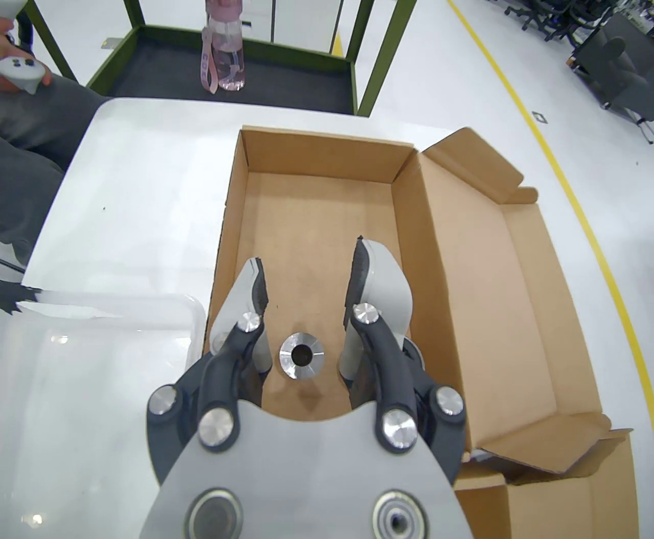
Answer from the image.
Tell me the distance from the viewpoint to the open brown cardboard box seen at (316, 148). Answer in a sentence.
As far as I can tell, the open brown cardboard box seen at (316, 148) is 29.9 cm from the camera.

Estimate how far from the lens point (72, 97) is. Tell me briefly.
Point (72, 97) lies at roughly 42.0 cm from the camera.

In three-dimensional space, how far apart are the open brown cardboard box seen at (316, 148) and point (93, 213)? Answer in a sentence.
The segment joining the open brown cardboard box seen at (316, 148) and point (93, 213) has a length of 28.2 cm.

